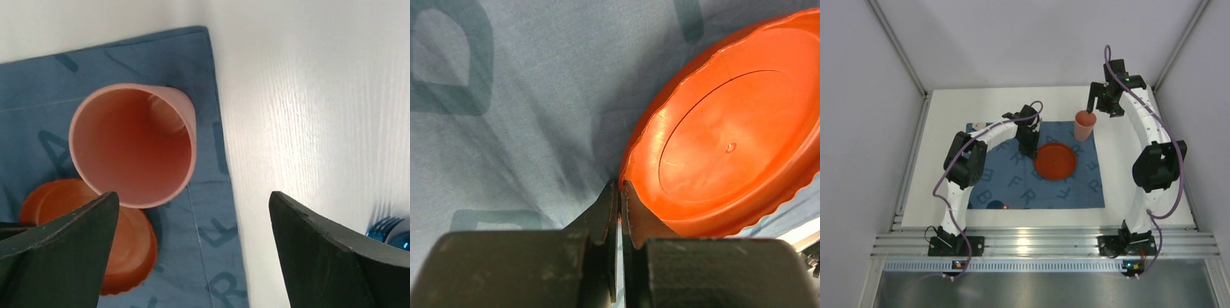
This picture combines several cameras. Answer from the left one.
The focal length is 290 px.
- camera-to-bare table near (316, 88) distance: 0.291 meters
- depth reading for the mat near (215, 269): 0.368 meters
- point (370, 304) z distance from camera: 0.064 meters
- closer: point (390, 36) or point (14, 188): Point (390, 36)
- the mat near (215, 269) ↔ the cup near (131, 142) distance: 0.208 meters
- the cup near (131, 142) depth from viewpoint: 0.266 meters
